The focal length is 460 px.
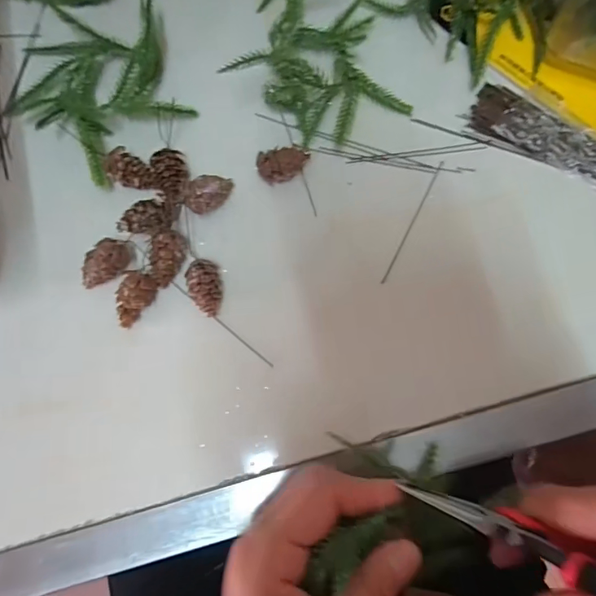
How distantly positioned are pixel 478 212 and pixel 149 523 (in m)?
0.29

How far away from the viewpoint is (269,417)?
0.920 ft

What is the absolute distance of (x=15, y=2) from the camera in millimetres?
354

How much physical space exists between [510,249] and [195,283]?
0.20 meters

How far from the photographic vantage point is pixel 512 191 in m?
0.31

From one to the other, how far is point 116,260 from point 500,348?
0.803 ft

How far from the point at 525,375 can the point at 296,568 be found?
7.00 inches

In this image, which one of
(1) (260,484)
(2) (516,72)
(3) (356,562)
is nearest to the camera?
(3) (356,562)

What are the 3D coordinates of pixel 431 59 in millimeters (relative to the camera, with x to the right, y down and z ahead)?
(101, -180, 346)

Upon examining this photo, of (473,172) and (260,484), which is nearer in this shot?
(260,484)

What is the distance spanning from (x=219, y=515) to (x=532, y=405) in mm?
199

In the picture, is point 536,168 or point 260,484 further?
point 536,168

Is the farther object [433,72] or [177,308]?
[433,72]

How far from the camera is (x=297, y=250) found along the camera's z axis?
30.6cm

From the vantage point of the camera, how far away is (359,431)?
278 millimetres

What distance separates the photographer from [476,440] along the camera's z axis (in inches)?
10.90

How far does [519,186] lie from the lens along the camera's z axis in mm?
313

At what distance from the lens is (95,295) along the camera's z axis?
0.991 ft

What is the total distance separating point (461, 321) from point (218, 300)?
155 mm

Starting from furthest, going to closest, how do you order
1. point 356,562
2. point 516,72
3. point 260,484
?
point 516,72, point 260,484, point 356,562

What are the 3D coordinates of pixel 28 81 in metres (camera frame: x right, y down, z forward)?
(-0.199, -0.159, 0.337)

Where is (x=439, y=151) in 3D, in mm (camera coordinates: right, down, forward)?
(100, -104, 324)

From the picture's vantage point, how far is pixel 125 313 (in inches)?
11.22
